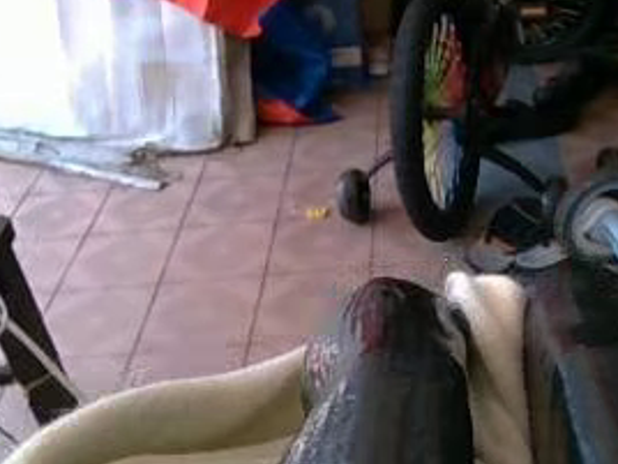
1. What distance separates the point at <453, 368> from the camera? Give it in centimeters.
7.8 centimeters
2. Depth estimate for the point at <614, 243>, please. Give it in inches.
56.7 inches
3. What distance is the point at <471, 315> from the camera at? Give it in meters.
0.093 meters
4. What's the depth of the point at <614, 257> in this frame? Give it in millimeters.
1477 millimeters
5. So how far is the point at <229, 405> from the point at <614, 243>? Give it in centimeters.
143.6 centimeters
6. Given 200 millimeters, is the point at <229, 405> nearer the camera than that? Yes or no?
Yes
